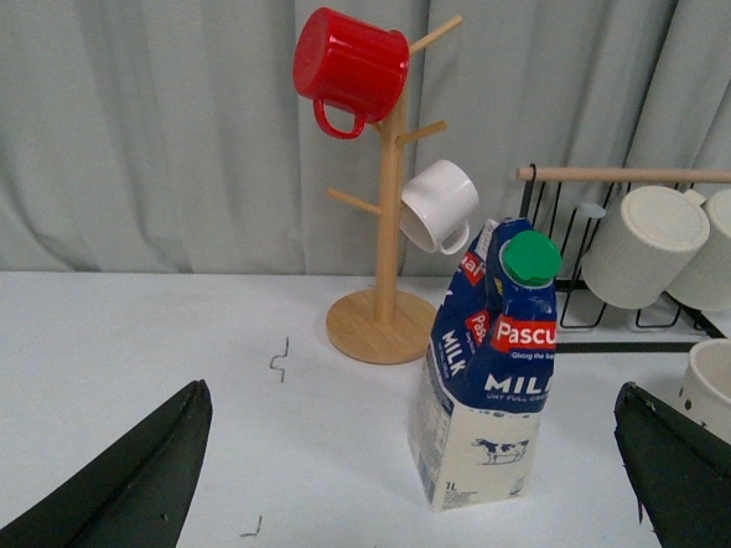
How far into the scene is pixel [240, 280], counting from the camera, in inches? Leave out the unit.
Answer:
25.0
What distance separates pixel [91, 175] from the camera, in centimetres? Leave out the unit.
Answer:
54.4
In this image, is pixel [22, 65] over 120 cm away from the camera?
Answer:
no
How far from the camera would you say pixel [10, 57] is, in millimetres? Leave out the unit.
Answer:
475
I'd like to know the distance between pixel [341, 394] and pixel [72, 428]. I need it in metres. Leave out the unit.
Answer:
0.239
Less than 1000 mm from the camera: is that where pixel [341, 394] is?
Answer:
yes
